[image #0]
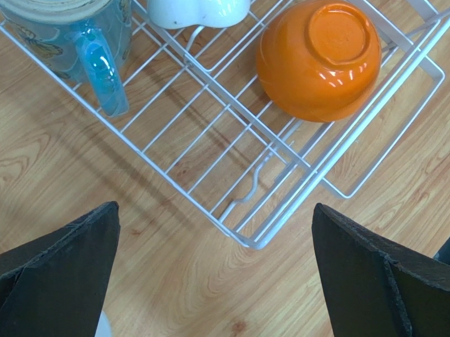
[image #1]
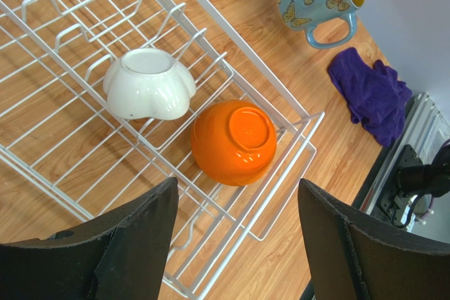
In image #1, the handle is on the right.
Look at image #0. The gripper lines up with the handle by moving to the left.
